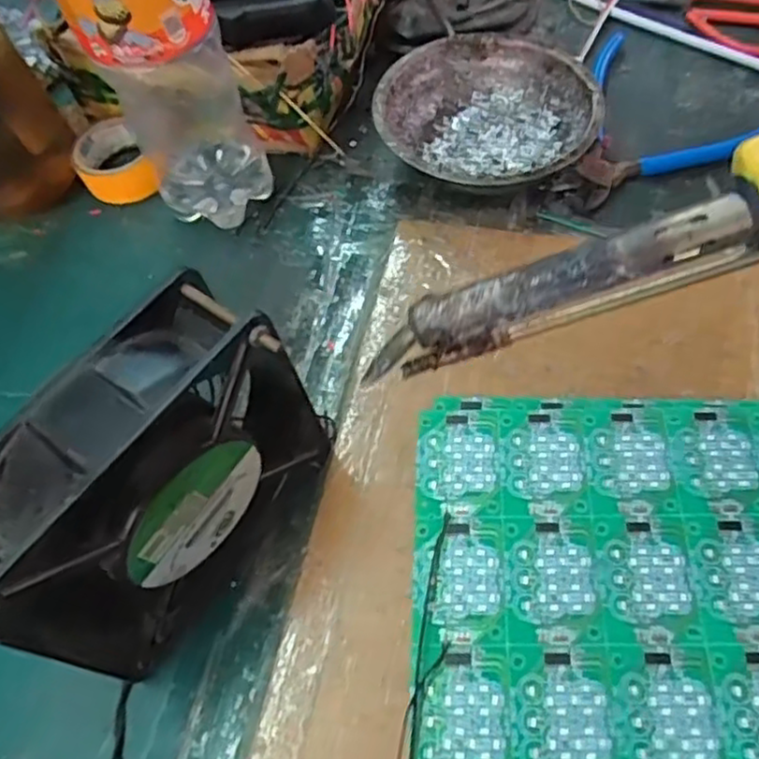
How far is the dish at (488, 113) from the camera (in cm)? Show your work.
Opposite edges: (372, 113), (605, 113)
Physical span ≈ 13.7 cm
Apparent span = 605 - 372 = 233 px
Focal length ≈ 710 px
Depth = focal length · physical span / apparent span = 710 · 13.7 / 233 = 41.7 cm
